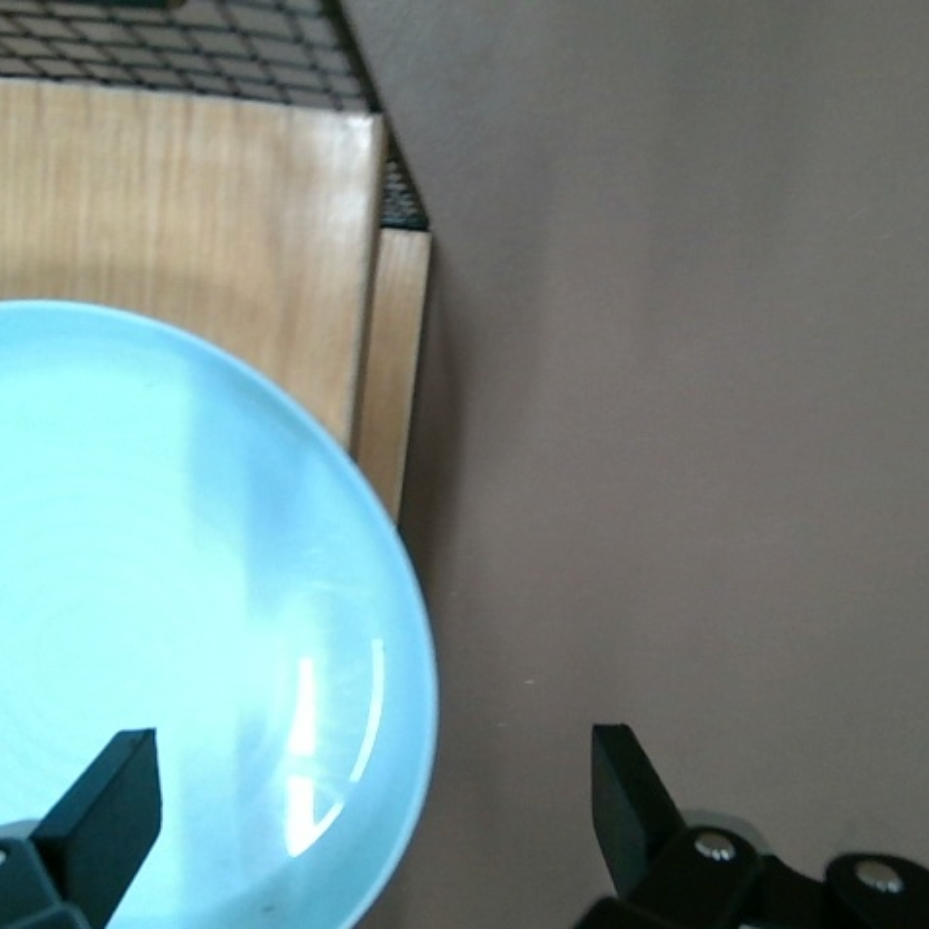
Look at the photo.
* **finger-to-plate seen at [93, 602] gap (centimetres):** 8
